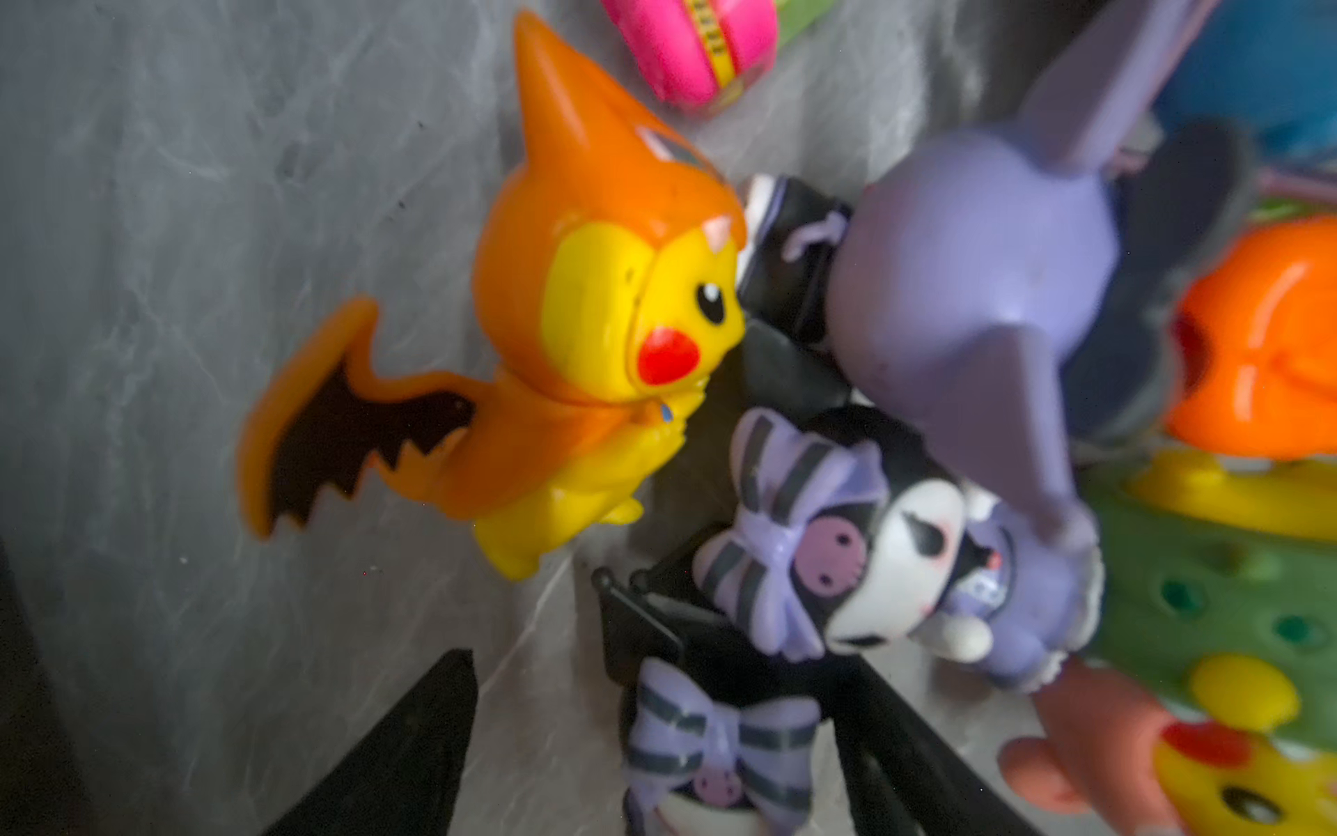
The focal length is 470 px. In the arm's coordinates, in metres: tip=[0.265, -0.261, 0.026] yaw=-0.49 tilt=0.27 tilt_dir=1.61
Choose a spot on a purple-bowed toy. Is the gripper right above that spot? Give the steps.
Purple-bowed toy: at (721, 738)
Going straight down, the gripper lands at: (655, 674)
Gap right in the image ≈ 0.014 m
Gap up in the image ≈ 0.005 m (measured parallel to the ground, though from here the point appears below the landing spot)
Image right, in the arm's axes = (cos(yaw), sin(yaw)) = (cos(-0.49), sin(-0.49)) = (0.882, -0.471)
Image up, in the arm's axes = (-sin(yaw), cos(yaw)) = (0.471, 0.882)
Move = gap right × image right + gap up × image up = 0.014 × (0.882, -0.471) + 0.005 × (0.471, 0.882) = (0.015, -0.002) m
Target = tip + move = (0.265, -0.261) + (0.015, -0.002) = (0.280, -0.263) m
Distance to move = √(0.015² + (-0.002)²) = 0.015 m
Lined up (within 0.02 m)? 0.015 < 0.02, so yes
